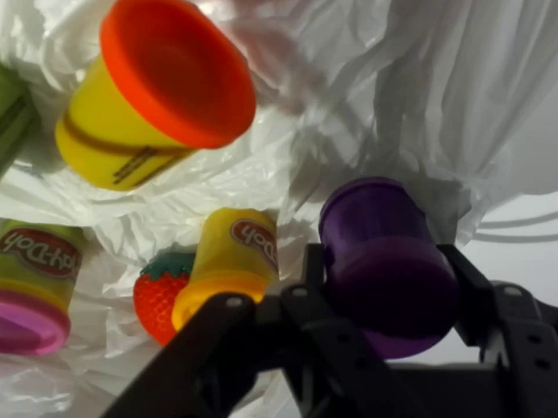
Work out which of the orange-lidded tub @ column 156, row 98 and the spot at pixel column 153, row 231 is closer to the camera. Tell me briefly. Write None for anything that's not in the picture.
The orange-lidded tub @ column 156, row 98.
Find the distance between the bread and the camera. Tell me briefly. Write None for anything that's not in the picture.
None
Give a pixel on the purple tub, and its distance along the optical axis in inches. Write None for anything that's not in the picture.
column 379, row 256, 4.9 in
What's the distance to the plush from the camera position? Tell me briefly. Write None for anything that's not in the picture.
None
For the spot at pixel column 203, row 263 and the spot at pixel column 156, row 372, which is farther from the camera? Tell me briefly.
Farther: the spot at pixel column 203, row 263
